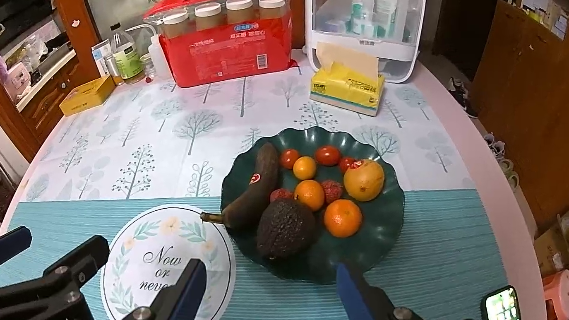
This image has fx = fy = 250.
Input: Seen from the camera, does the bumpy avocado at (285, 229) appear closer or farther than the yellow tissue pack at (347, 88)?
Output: closer
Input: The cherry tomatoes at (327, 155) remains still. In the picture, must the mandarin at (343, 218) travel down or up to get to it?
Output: up
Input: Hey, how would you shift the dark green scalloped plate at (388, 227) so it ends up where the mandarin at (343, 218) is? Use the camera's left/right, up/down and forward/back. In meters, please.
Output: left by 0.060, up by 0.012 and back by 0.002
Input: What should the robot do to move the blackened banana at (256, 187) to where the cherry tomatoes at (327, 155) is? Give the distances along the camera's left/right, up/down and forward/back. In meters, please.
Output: right by 0.098, up by 0.047 and forward by 0.039
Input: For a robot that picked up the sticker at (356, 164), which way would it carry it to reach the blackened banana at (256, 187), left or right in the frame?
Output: left
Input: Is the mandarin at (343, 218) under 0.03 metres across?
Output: no
